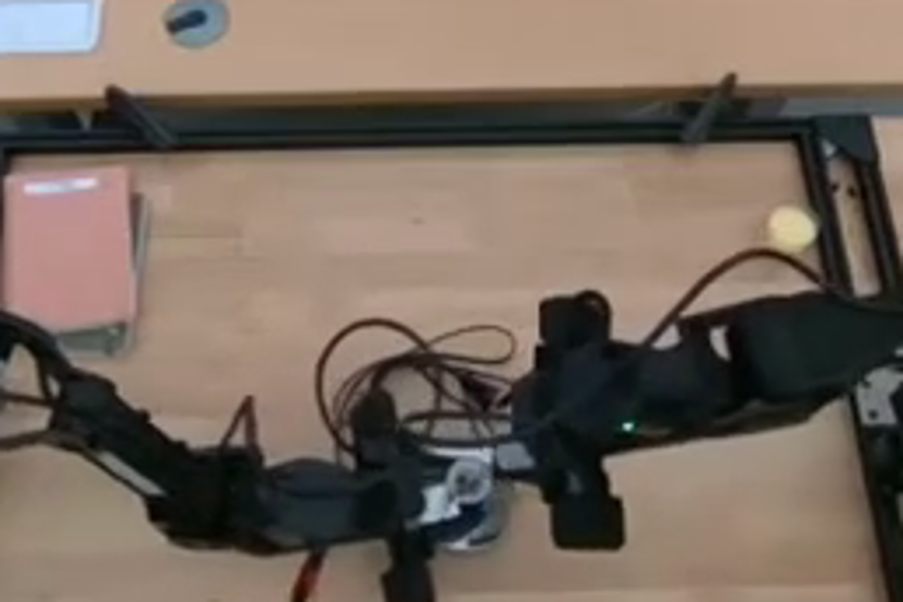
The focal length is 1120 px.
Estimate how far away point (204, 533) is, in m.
0.879
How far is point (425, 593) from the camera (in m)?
0.906
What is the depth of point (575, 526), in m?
0.783
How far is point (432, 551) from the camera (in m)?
0.926
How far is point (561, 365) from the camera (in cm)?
82.8
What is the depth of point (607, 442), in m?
0.774
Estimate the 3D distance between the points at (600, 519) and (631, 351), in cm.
16.7
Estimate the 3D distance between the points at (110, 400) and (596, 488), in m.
0.349
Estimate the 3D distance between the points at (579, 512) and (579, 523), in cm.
0.7
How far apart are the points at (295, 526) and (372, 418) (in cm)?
15.8
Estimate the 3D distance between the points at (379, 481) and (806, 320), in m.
0.357
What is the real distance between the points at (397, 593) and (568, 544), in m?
0.195
